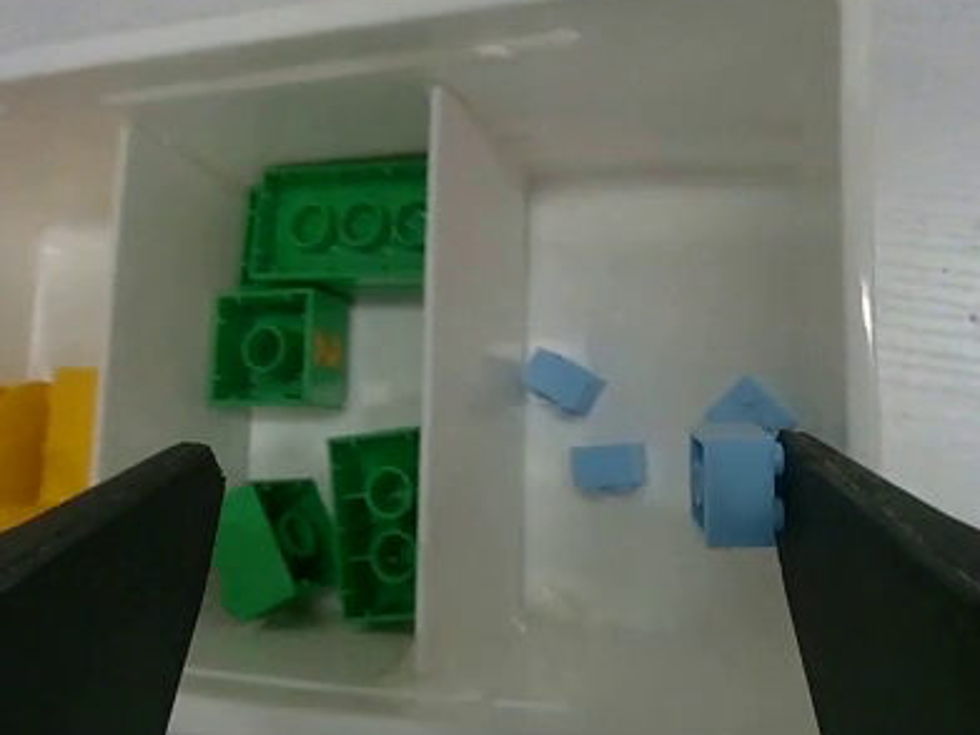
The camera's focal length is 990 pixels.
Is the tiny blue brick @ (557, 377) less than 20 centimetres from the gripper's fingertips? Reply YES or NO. YES
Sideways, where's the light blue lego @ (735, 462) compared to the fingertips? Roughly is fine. right 3 centimetres
